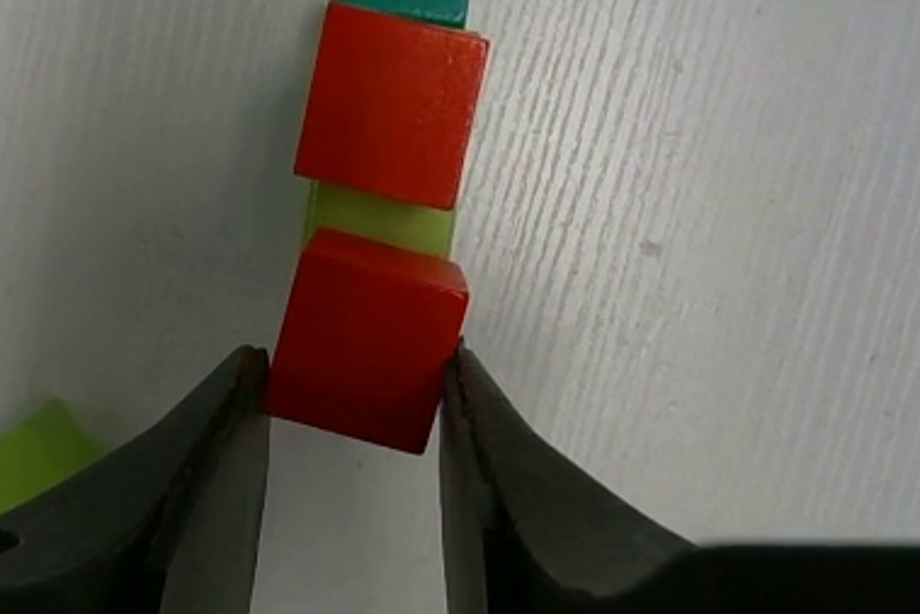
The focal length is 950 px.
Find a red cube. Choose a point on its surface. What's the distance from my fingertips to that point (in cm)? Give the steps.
Where the fingertips would meet: at (355, 372), depth ≈ 14.9 cm
Red cube: at (367, 338), depth ≈ 13.5 cm
Forward = object depth - fingertip depth = 13.5 - 14.9 = -1.4 cm
Right of the fingertips ≈ 0.2 cm
Down from the fingertips ≈ -0.6 cm
Straight-line distance = √(forward² + right² + down²) = √((-1.4)² + 0.2² + (-0.6)²) = 1.5 cm
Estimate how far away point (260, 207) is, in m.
0.23
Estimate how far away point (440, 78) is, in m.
0.14
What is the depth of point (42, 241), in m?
0.23
